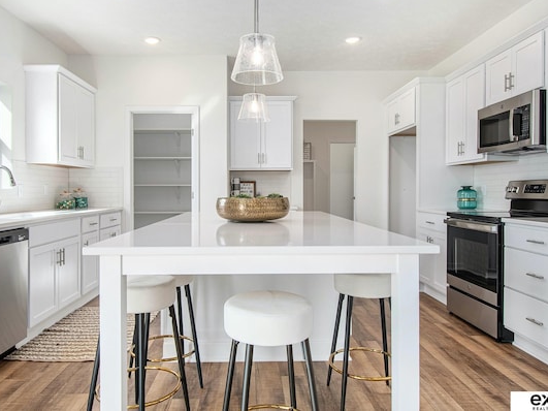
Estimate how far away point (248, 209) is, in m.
2.090
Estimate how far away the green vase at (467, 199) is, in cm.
408.6
